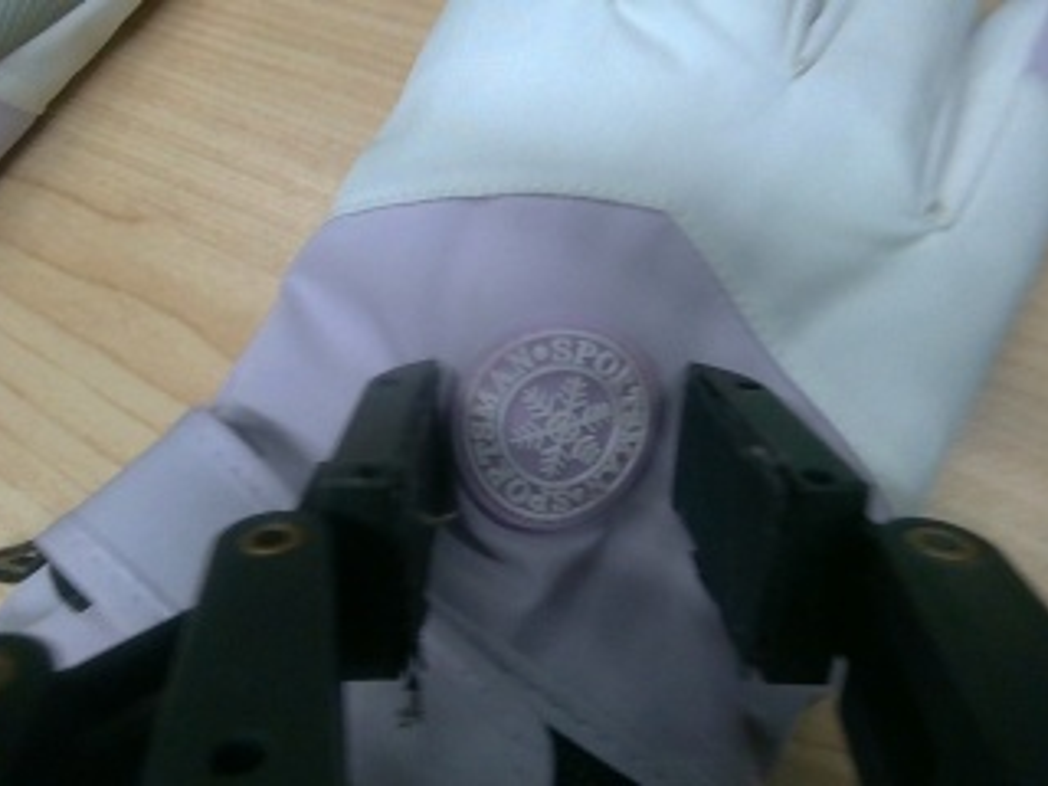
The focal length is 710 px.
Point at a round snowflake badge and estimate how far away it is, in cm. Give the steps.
Location: (555, 417)
Endpoints: (460, 429), (653, 429)
Apparent span = 653 - 460 = 193 px
True span ≈ 2.6 cm
Depth = focal length * true span / apparent span = 710 * 2.6 / 193 = 9.6 cm
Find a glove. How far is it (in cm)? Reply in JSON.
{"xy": [738, 185], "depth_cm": 9.8}
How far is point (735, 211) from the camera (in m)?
0.097
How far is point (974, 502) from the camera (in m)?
0.117
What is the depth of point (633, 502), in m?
0.097
